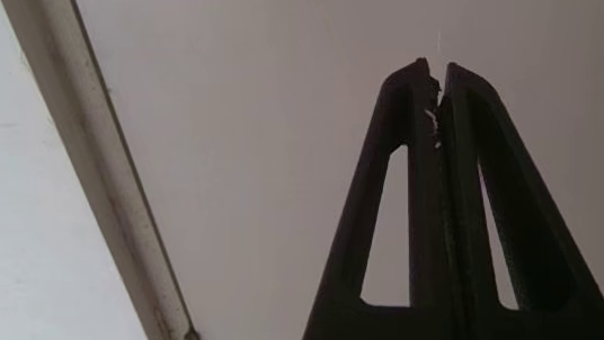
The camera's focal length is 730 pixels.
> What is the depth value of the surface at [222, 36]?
0.546 m from the camera.
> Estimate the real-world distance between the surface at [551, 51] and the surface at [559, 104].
Just about 0.053 m.
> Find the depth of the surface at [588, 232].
Somewhere near 0.669 m.
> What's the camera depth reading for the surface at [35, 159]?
Depth: 0.609 m.
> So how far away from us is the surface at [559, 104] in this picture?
The depth is 0.564 m.
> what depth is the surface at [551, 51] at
The camera is 0.531 m from the surface at [551, 51].
